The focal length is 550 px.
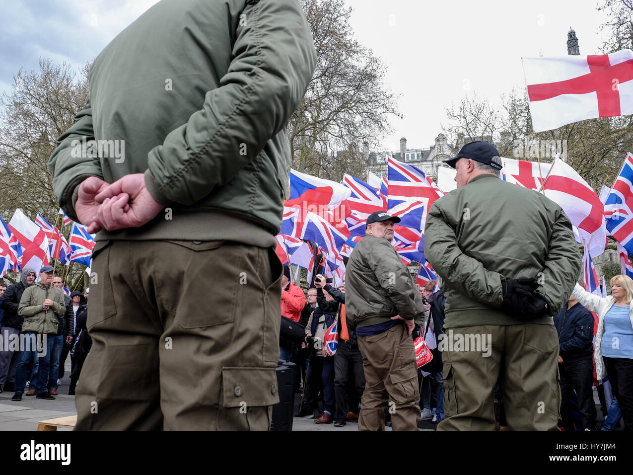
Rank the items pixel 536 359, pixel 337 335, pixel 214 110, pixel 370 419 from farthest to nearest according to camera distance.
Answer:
pixel 337 335
pixel 370 419
pixel 536 359
pixel 214 110

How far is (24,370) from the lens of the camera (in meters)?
9.34

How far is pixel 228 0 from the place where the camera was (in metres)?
1.80

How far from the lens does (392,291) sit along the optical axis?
5.29 metres

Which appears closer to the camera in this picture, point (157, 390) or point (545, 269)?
point (157, 390)

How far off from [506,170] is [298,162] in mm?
20024

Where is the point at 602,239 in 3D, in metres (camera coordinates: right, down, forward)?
(4.62, 0.03, 8.90)

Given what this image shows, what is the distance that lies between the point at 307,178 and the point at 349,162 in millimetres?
16317

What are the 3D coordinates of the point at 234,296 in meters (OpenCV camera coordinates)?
(-0.24, 0.17, 1.61)

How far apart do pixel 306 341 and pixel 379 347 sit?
14.8 feet

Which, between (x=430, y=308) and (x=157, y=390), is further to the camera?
(x=430, y=308)

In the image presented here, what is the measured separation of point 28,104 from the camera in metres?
28.0

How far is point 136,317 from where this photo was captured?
5.60 ft

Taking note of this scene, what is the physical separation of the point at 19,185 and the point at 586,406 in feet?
91.7

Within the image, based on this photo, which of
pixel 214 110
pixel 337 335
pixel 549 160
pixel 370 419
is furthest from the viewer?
pixel 549 160

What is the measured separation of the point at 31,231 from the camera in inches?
641

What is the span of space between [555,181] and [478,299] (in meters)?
6.24

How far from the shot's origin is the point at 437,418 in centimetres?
897

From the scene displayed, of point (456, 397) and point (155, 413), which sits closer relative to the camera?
point (155, 413)

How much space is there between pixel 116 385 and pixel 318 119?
2731 centimetres

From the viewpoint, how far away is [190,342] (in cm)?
157

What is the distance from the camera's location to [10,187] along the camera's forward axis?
27.8 metres

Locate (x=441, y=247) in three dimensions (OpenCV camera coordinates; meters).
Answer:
(0.77, 0.06, 3.42)
